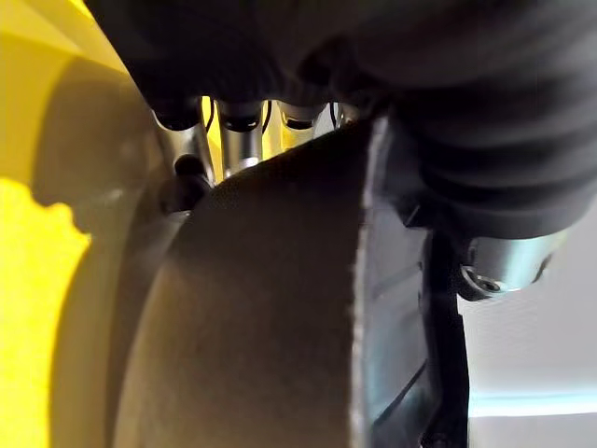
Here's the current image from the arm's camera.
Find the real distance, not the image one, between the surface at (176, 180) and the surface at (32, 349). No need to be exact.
73 mm
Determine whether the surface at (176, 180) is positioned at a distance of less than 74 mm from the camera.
no
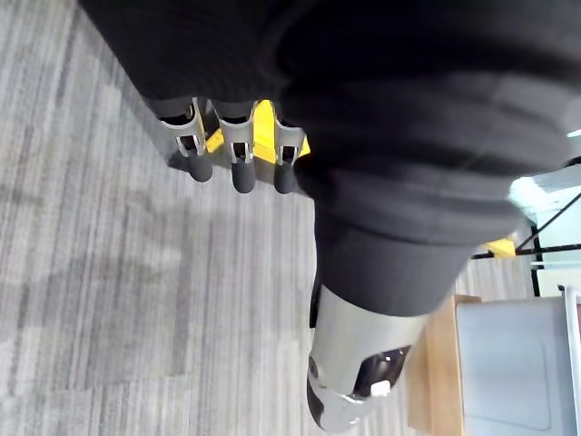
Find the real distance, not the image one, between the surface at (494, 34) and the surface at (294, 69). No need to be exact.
34 mm
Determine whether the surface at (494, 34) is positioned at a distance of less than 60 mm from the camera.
yes
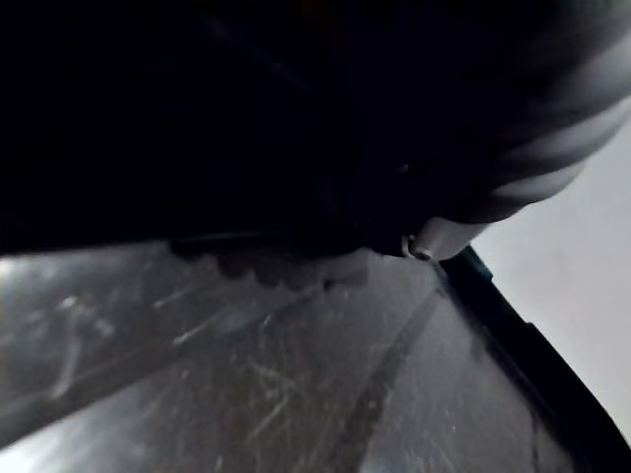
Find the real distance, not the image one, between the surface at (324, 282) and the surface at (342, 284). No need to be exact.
9 mm
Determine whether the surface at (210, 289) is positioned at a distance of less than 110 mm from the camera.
yes
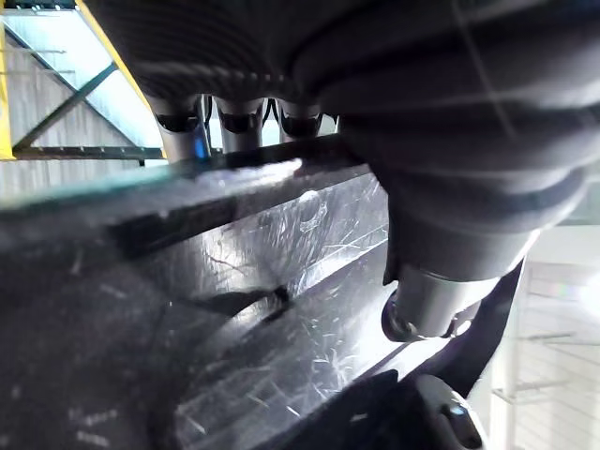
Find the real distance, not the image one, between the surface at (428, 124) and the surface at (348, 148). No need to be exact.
35 mm
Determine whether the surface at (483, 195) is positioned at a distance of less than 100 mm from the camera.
yes
